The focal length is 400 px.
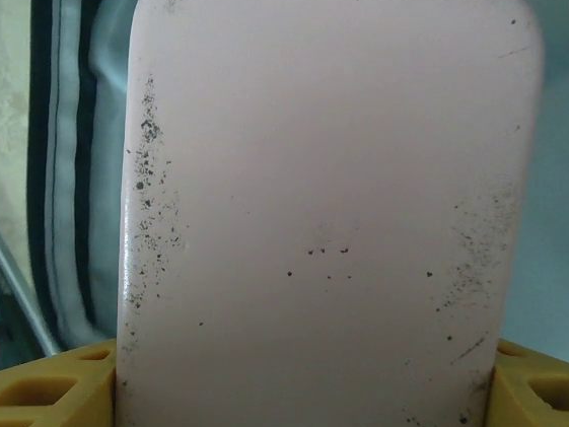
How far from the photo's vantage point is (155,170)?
65 millimetres

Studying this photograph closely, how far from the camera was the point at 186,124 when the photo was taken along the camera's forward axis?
6.4cm

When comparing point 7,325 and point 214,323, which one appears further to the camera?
point 7,325

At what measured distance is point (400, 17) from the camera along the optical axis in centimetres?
6.0

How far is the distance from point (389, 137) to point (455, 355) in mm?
38

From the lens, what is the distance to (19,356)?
1.205 ft

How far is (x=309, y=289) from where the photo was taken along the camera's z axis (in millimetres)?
65

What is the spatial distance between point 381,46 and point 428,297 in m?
0.041

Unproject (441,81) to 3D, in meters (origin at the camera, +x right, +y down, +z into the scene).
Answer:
(0.024, -0.020, 0.061)

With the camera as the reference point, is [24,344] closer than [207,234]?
No

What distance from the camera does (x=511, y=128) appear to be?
0.061 metres

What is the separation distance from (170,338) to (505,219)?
58mm

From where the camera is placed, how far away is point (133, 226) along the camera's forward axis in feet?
0.221

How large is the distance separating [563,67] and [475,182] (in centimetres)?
14.2

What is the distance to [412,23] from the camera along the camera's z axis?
6.0 cm

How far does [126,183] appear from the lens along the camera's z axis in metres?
0.067

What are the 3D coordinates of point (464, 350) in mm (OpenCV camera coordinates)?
(30, 23, 66)

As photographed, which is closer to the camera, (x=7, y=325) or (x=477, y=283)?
(x=477, y=283)

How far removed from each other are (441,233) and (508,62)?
2.8cm

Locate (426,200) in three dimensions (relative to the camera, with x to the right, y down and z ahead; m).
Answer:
(0.023, -0.002, 0.063)

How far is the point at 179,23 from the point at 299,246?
0.131 feet
